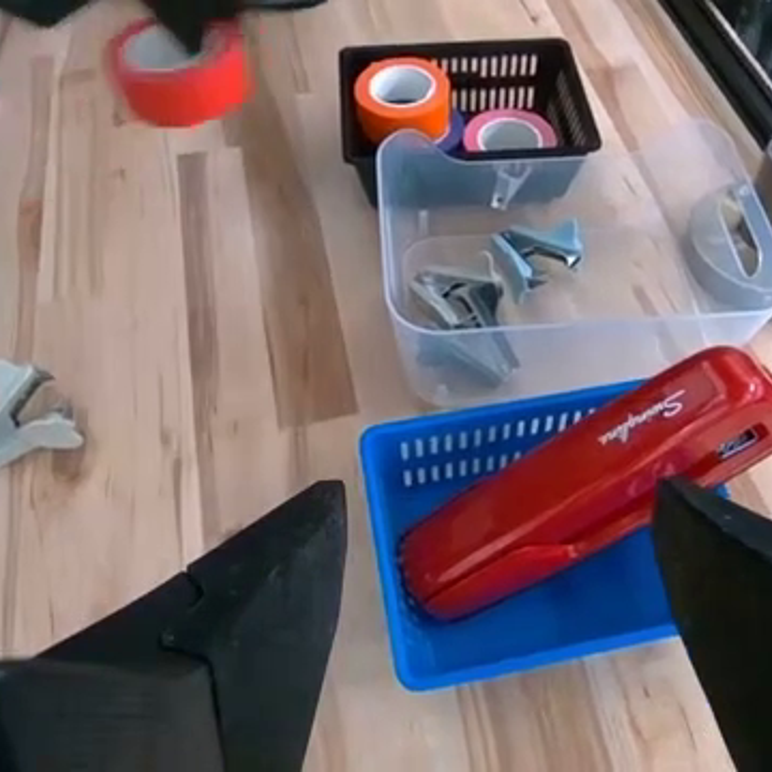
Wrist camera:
whats the distance gripper tips -> the blue tray at column 595, row 610
Give it in inches. Round it. Answer in a sentence.
Distance from the claw tips to the blue tray at column 595, row 610 is estimated at 9 inches.
what's the side-to-side gap from the fingers to the red stapler at column 710, row 417
Give it in inches. Round it. Answer in a sentence.
Lining my fingers up with the red stapler at column 710, row 417 takes a sideways move of 3 inches to the right.
Is the target, the orange roll at column 399, row 84, left or right of where the fingers are? Answer in a sentence.
With the gripper as reference, the orange roll at column 399, row 84 sits to the left.
Q: Based on the wrist camera image, which vertical direction must the end effector shift to point directly at the black basket at column 509, row 73? Answer in a sentence.
Seen from the hand camera, aiming at the black basket at column 509, row 73 calls for a shift up.
Along the approach axis only, how far from the fingertips to the orange roll at column 399, row 84 in inches? Round it. Answer in a sentence.
The approach depth from the fingertips to the orange roll at column 399, row 84 is about 16 inches.
